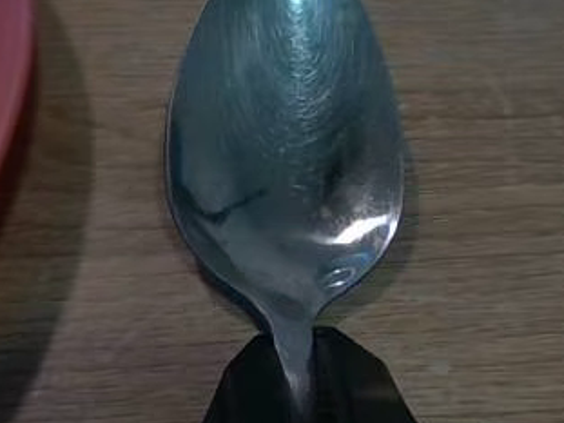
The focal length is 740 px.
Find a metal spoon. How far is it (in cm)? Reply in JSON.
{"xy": [285, 144], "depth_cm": 10.9}
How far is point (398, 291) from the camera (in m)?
0.11
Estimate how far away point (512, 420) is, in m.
0.10
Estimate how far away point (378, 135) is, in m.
0.11
